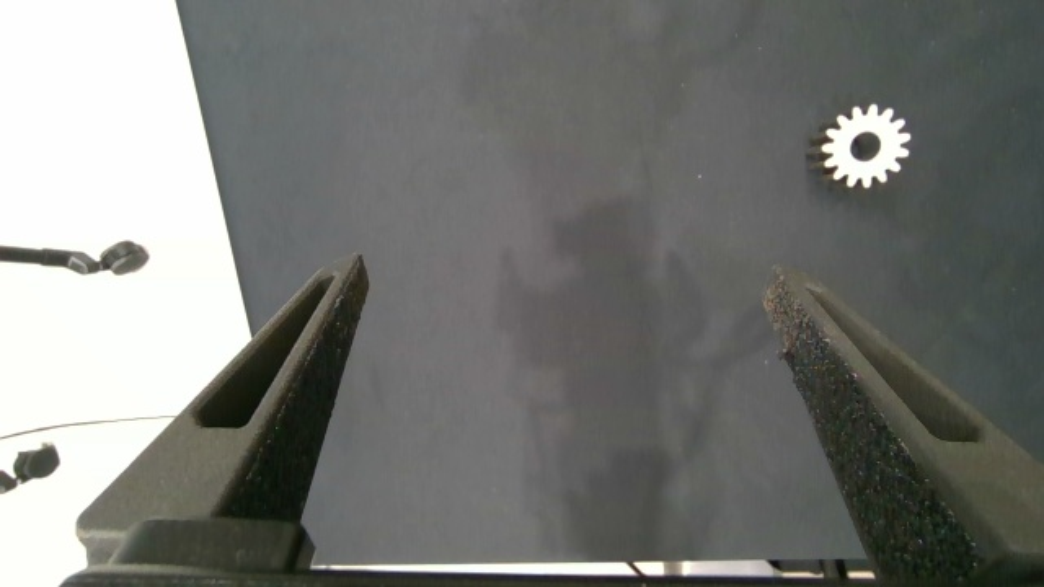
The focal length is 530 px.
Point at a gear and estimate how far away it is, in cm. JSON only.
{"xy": [871, 127], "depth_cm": 27.5}
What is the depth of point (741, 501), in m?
0.349
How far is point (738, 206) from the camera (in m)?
0.315
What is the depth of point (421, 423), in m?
0.375
